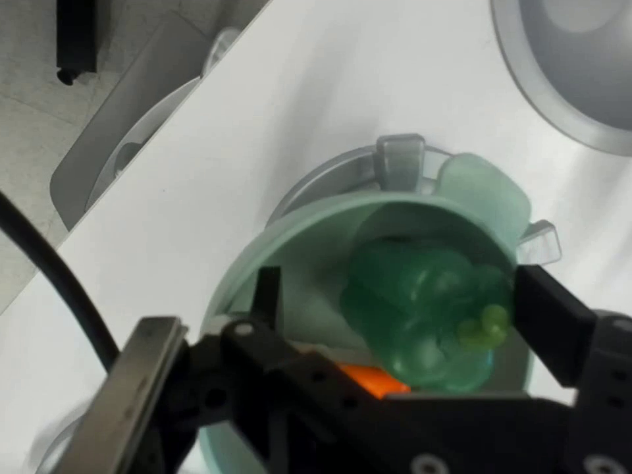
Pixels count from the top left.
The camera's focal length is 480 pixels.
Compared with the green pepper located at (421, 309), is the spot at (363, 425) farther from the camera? No.
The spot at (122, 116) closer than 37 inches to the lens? Yes.
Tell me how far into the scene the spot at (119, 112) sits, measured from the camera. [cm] 42.1 centimetres.
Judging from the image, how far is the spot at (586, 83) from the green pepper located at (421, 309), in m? 0.133 metres.
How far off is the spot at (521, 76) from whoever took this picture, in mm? 205 millimetres.
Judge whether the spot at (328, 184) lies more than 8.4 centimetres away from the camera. Yes.
